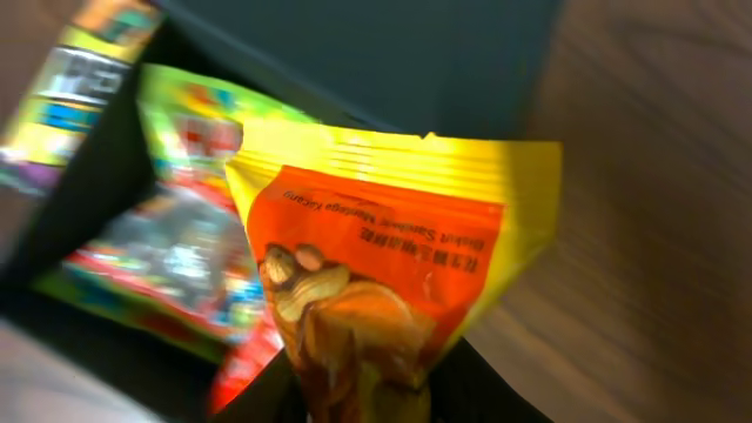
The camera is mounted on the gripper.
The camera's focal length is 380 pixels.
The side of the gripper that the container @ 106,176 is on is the left.
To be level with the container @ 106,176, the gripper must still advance 14 centimetres.
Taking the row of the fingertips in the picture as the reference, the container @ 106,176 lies above it.
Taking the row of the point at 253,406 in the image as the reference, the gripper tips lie above it.
